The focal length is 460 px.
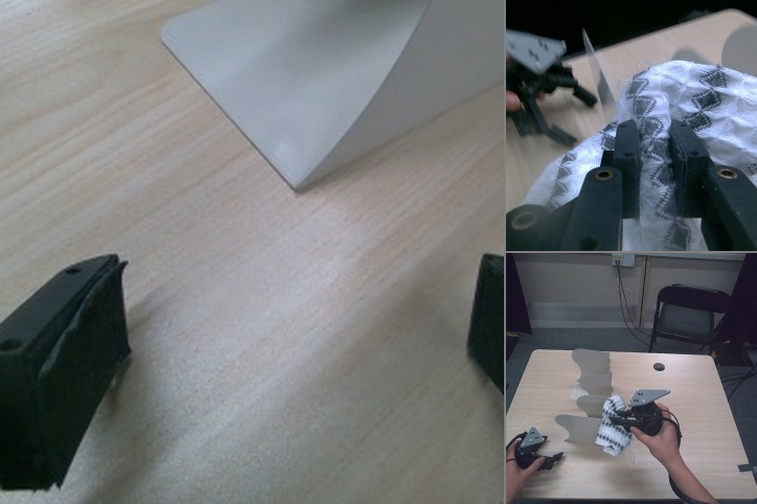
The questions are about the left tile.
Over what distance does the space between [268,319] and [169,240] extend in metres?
0.033

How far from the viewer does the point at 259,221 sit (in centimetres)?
12.1

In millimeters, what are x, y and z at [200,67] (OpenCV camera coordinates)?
(-17, -61, 150)

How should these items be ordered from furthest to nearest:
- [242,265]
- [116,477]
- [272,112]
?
[272,112], [242,265], [116,477]

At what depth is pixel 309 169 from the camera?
13.0 centimetres

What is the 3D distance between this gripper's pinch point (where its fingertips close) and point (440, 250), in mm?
39

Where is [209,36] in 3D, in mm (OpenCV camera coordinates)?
(-15, -75, 158)

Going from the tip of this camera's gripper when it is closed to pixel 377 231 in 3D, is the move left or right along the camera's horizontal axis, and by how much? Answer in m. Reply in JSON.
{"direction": "right", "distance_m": 0.023}

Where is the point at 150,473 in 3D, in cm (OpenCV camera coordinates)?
(-2.1, 4.5, 9.2)

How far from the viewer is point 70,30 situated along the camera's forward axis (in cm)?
15.9

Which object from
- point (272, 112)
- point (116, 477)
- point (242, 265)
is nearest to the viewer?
point (116, 477)

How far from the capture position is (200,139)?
13.5 cm

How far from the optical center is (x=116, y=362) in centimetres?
9.3

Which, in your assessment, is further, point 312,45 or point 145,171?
point 312,45

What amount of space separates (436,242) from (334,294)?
32mm

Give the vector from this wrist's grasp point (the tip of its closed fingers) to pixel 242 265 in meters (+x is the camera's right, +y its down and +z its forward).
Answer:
(-0.013, -0.004, 0.002)

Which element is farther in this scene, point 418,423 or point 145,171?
point 145,171

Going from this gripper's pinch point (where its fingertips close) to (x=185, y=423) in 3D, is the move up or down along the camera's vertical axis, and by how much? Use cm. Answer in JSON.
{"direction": "down", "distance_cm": 2.9}

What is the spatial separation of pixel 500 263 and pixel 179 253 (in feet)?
0.238

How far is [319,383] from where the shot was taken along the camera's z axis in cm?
10.1

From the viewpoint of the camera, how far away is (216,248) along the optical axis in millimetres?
117

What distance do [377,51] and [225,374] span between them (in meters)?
0.120

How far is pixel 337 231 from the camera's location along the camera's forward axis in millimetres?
120

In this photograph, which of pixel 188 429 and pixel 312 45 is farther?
pixel 312 45

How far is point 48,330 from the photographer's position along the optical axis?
65 mm

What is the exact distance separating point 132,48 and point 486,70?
0.115 meters

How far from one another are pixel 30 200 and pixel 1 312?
0.106 ft
